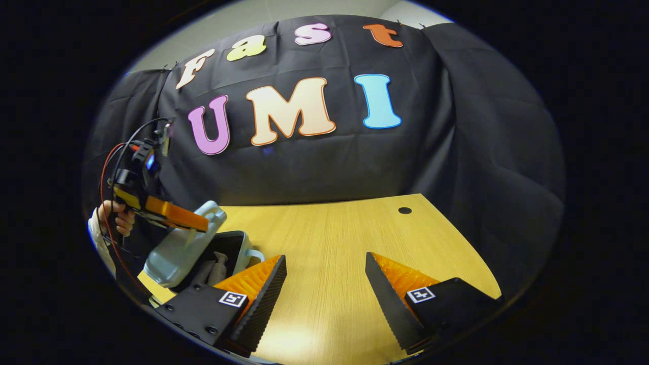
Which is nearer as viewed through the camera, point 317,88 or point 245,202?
point 317,88

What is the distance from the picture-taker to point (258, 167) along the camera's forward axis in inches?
27.59

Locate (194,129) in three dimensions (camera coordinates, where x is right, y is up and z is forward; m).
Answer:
(-0.692, 0.352, 0.588)

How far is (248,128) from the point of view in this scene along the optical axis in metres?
0.62

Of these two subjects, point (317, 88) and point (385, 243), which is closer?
point (385, 243)

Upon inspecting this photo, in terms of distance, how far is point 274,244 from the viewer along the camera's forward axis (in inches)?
19.96

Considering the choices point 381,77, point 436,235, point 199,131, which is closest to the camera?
point 436,235

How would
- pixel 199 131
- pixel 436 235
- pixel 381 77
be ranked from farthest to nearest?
pixel 199 131 > pixel 381 77 > pixel 436 235

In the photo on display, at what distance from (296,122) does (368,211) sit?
519mm

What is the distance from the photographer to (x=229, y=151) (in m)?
0.66

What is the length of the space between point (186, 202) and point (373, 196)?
3.719 feet

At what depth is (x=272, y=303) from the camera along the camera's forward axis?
84 mm

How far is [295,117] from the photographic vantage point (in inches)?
24.24

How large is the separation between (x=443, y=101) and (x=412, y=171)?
0.47 m

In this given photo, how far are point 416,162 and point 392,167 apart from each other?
124 millimetres

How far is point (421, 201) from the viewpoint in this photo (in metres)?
0.64

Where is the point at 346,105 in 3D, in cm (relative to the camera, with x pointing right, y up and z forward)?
(8.9, 39.2, 59.3)

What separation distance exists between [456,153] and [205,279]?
1.19m

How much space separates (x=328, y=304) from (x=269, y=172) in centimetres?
63.7

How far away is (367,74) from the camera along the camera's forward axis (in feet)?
1.75

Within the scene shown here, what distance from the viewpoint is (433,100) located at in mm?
534

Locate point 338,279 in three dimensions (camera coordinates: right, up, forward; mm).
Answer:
(35, -260, 343)

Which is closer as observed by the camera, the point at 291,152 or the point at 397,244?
the point at 397,244
